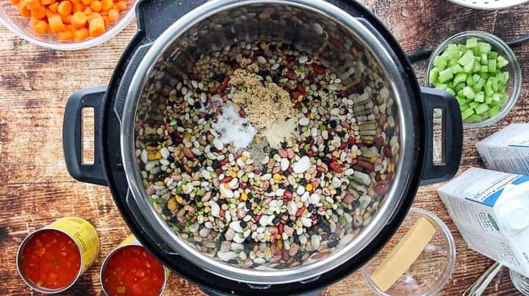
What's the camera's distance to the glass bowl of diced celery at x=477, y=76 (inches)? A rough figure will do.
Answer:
39 inches
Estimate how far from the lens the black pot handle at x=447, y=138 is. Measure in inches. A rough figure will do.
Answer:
35 inches
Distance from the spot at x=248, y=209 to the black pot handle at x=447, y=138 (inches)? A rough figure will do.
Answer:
9 inches
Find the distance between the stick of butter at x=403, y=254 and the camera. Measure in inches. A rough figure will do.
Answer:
39 inches
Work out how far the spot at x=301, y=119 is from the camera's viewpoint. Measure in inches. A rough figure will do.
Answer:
39 inches
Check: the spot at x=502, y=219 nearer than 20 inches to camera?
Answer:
no
